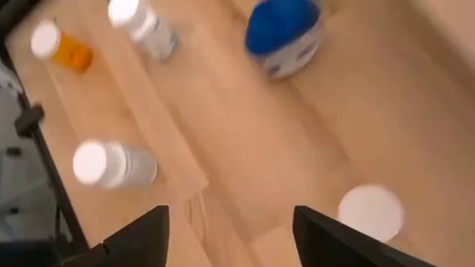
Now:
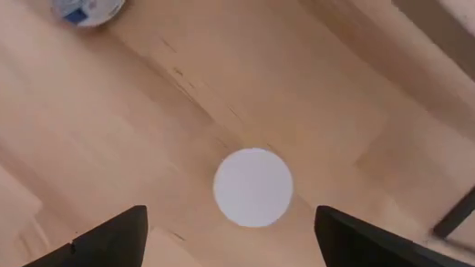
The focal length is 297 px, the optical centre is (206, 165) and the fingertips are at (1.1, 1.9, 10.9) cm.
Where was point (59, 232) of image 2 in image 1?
[214, 207]
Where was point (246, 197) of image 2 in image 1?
[363, 217]
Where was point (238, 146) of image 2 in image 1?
[364, 184]
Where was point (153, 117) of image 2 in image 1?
[304, 147]
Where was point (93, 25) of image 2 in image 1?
[281, 77]
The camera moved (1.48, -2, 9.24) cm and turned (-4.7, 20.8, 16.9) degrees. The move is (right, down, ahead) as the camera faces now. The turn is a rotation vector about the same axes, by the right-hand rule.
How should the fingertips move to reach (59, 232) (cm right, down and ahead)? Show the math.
In image 1: (214, 207)
Lens distortion: small
Without the rotation = (214, 207) rotated by (4.7, -20.8, -16.9) degrees = (113, 196)
Disparity in x = 113 - 59 = 54 px
Pixels from centre = 113 - 206 = -93 px
Depth = (focal length × move right - pixels from centre × move ahead) / disparity = (297 × 1.48 - (-93) × 9.24) / 54 = (439.56 - (-859.32)) / 54 = 1298.88 / 54 = 24.1 cm
Right of the camera = (x - centre x) × depth / focal length = (59 - 206) × 24.1 / 297 = -11.9 cm
Down from the camera = (y - centre y) × depth / focal length = (232 - 165) × 24.1 / 297 = 5.4 cm
Offset = (right, down, depth) - fingertips = (-11.9, 5.4, 24.1) - (1.1, 1.9, 10.9) = (-13.0, 3.5, 13.2) cm
Between the fingers? no
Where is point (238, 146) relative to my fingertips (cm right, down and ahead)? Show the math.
In image 1: (364, 184)
Lens distortion: small, but the parallax is too slight for a reliable depth
Depth ≈ 23.2 cm
Right of the camera = (x - centre x) × depth / focal length = (238 - 206) × 23.2 / 297 = 2.5 cm
Down from the camera = (y - centre y) × depth / focal length = (146 - 165) × 23.2 / 297 = -1.5 cm
Offset = (right, down, depth) - fingertips = (2.5, -1.5, 23.2) - (1.1, 1.9, 10.9) = (1.4, -3.4, 12.3) cm
Between the fingers? no
